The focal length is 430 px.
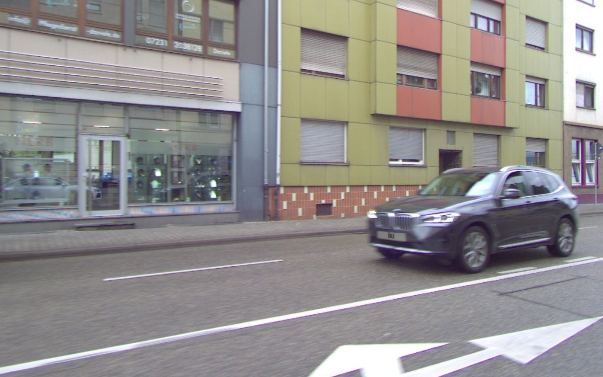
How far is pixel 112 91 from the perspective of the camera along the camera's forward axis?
36.7ft

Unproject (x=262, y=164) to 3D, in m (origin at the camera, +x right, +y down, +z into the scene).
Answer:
(-1.28, -0.77, 13.79)

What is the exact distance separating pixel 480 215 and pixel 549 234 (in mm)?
2201

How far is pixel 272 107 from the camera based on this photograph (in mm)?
13979

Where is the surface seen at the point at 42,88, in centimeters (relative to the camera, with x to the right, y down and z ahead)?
(-654, -242, 1025)

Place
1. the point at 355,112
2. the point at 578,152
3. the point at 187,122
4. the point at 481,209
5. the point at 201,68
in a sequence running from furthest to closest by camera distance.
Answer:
1. the point at 187,122
2. the point at 578,152
3. the point at 355,112
4. the point at 201,68
5. the point at 481,209

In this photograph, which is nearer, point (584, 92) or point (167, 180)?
point (167, 180)

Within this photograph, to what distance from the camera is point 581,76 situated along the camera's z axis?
2554 centimetres

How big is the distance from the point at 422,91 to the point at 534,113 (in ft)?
28.5

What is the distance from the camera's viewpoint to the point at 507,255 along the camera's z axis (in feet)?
26.6

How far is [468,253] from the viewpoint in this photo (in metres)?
7.15

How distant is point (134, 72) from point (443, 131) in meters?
13.0

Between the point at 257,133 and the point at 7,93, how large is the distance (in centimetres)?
698

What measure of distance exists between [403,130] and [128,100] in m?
10.9

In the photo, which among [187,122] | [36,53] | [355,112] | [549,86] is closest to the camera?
[36,53]

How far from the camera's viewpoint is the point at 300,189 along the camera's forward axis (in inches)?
584

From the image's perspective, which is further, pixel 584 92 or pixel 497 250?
pixel 584 92

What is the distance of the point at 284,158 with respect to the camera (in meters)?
14.4

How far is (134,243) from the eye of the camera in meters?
9.33

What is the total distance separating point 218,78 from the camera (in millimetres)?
12860

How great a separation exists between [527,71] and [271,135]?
1583cm

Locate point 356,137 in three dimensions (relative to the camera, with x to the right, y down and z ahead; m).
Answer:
(2.07, -1.86, 16.15)

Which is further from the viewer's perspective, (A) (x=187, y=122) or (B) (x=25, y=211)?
(A) (x=187, y=122)
